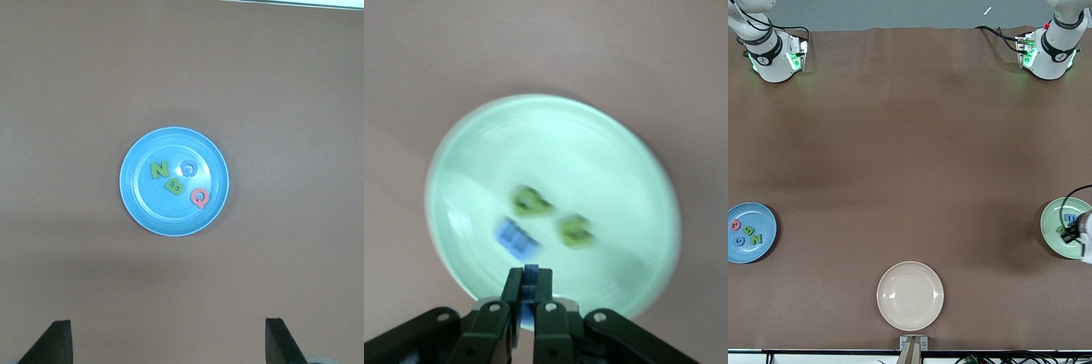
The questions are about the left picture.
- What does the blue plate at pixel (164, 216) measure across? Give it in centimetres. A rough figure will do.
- About 20 centimeters across.
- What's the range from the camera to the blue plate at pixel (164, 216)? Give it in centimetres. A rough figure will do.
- Roughly 62 centimeters from the viewpoint.
